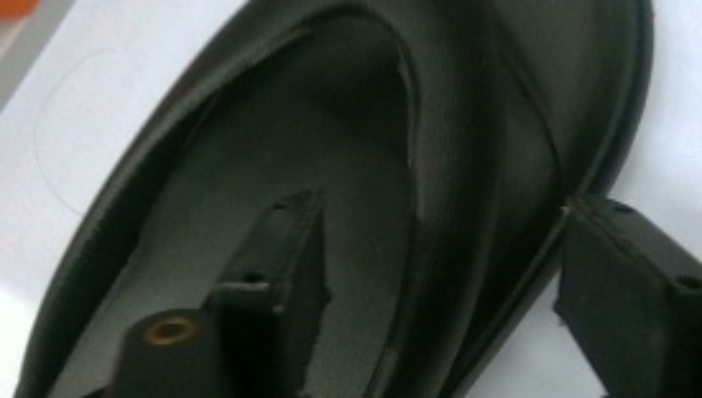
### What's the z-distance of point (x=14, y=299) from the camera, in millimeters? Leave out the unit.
185

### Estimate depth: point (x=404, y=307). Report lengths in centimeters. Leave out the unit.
11.8

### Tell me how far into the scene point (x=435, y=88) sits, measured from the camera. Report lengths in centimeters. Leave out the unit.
11.8

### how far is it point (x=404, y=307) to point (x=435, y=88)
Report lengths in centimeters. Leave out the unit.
4.7

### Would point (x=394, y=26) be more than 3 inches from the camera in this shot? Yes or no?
yes

